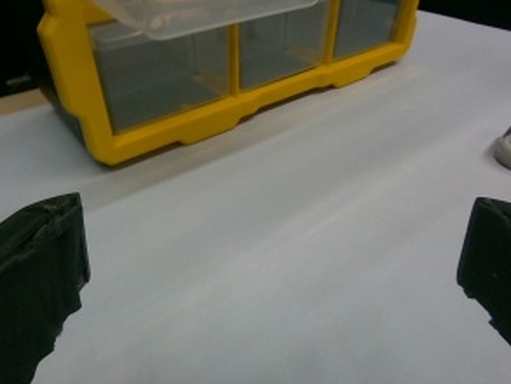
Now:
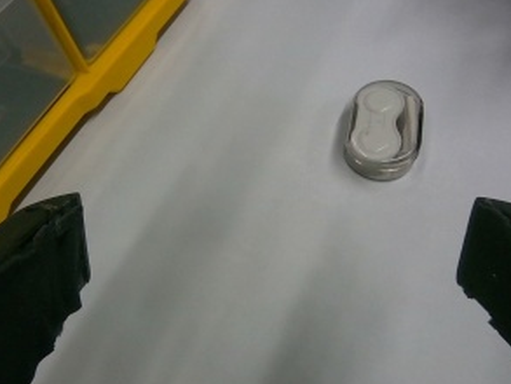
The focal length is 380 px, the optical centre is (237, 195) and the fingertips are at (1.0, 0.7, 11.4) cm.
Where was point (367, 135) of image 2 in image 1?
out of view
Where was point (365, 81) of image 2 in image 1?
out of view
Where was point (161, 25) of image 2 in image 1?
[376, 65]
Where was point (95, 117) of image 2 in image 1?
[317, 94]
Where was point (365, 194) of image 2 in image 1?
[506, 176]
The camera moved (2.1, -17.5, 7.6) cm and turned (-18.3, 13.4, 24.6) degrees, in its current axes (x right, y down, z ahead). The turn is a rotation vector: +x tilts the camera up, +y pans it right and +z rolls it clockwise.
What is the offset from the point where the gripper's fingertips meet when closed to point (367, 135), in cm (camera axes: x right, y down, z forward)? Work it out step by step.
In image 1: out of view, so can't triangulate
Depth ≈ 21.4 cm
Right of the camera = (x − centre x) × depth ÷ focal length = (367 − 237) × 21.4 ÷ 380 = 7.3 cm
Down from the camera = (y − centre y) × depth ÷ focal length = (135 − 195) × 21.4 ÷ 380 = -3.4 cm
From the fingertips = (right, down, depth) − fingertips = (7.3, -3.4, 21.4) − (1.0, 0.7, 11.4) = (6.3, -4.1, 10.0) cm
Would the fingertips close on that exact spot? no
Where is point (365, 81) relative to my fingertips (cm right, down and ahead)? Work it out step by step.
In image 1: out of view, so can't triangulate
Depth ≈ 25.9 cm
Right of the camera ≈ 8.8 cm
Down from the camera ≈ -7.9 cm
From the fingertips = (right, down, depth) − fingertips = (8.8, -7.9, 25.9) − (1.0, 0.7, 11.4) = (7.8, -8.6, 14.5) cm
Would the fingertips close on that exact spot? no
